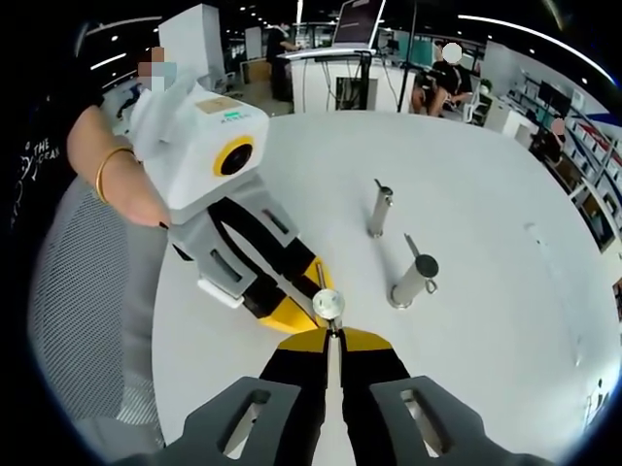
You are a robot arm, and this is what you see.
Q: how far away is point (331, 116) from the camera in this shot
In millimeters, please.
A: 434mm
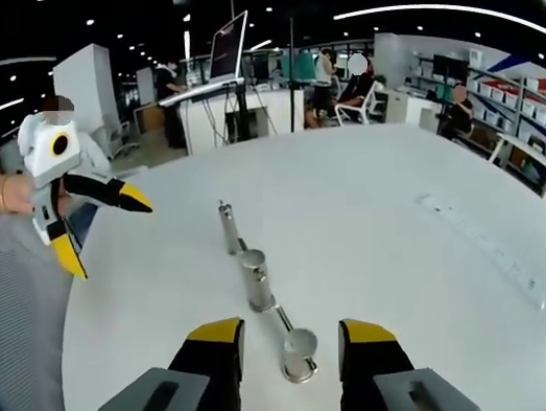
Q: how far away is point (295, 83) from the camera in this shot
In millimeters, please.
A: 1636mm
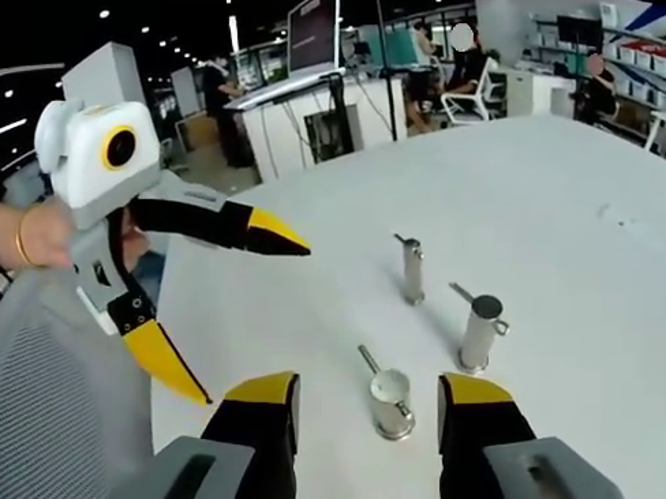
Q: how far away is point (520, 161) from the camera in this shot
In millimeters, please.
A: 432mm
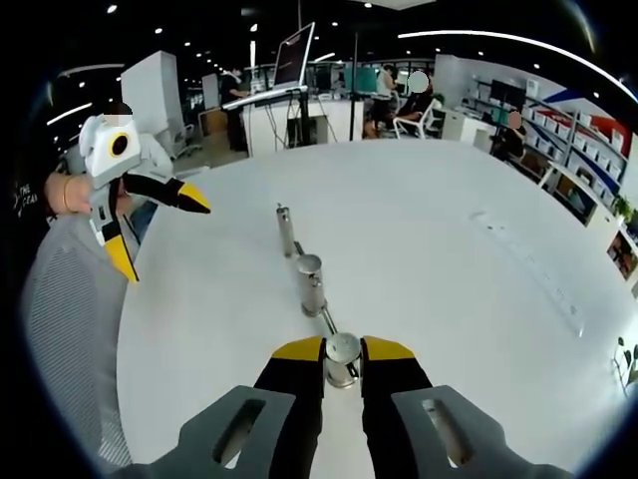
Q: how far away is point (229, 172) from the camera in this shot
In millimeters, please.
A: 449mm
